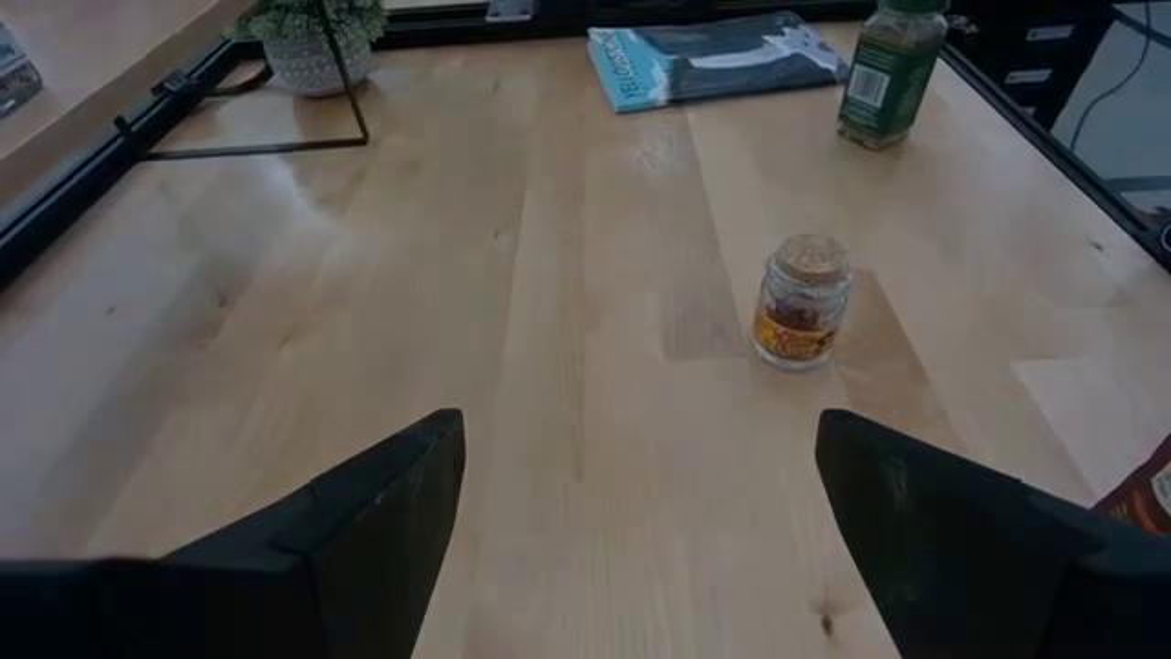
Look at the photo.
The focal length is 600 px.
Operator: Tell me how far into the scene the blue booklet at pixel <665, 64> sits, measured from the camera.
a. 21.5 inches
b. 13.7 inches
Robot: a.
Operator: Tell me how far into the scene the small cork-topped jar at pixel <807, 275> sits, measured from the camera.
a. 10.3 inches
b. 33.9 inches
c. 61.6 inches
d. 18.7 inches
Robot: a.
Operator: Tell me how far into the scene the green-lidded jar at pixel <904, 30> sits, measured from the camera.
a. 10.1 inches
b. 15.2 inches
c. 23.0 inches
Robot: b.
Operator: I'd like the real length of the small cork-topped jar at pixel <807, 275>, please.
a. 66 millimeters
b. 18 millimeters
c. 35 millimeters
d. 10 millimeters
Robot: a.
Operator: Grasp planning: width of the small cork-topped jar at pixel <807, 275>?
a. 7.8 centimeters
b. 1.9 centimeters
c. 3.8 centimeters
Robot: c.
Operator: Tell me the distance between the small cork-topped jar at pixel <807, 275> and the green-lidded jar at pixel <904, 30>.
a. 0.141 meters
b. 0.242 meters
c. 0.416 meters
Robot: b.
